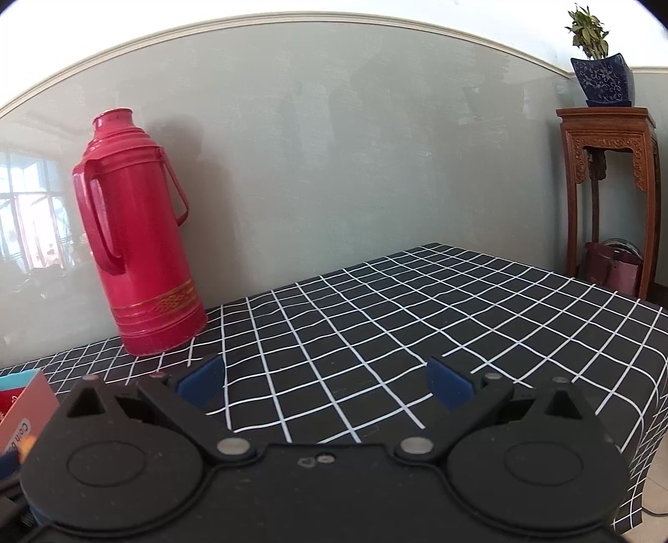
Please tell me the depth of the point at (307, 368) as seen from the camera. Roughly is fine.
around 30 cm
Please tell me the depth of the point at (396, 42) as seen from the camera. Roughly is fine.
around 53 cm
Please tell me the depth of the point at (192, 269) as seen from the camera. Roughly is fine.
around 52 cm
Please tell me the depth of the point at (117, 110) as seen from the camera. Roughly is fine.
around 32 cm
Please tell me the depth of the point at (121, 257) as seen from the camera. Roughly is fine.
around 34 cm
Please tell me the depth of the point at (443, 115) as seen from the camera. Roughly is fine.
around 61 cm
